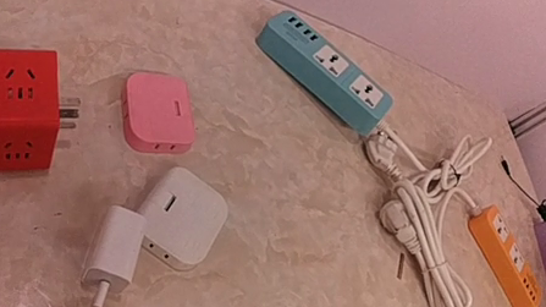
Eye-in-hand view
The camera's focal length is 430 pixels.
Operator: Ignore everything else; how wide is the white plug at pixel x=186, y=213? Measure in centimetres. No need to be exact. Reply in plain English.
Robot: From the image, the width of the white plug at pixel x=186, y=213 is estimated at 6 cm.
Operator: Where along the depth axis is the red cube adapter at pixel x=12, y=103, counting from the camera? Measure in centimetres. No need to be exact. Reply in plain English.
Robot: The red cube adapter at pixel x=12, y=103 appears at a camera distance of 21 cm.
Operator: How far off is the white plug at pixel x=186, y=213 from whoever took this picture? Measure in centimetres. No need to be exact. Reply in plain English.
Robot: In this image, the depth of the white plug at pixel x=186, y=213 is roughly 30 cm.
